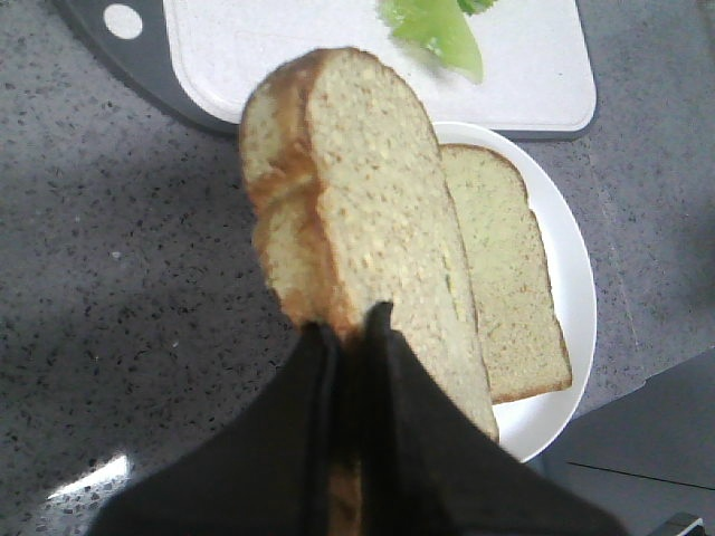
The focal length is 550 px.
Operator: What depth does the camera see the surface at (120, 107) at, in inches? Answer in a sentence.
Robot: In camera coordinates, the surface at (120, 107) has a depth of 9.2 inches.
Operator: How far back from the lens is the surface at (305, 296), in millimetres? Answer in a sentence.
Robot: In this image, the depth of the surface at (305, 296) is roughly 119 millimetres.
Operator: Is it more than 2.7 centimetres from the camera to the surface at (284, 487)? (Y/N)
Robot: Y
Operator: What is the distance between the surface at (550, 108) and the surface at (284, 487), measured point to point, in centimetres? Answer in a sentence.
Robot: Measured point to point, the surface at (550, 108) and the surface at (284, 487) are 36.5 centimetres apart.
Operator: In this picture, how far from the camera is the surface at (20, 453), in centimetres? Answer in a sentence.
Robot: The camera sees the surface at (20, 453) at a depth of 19.4 centimetres.
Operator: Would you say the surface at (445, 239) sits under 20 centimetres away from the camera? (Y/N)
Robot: Y
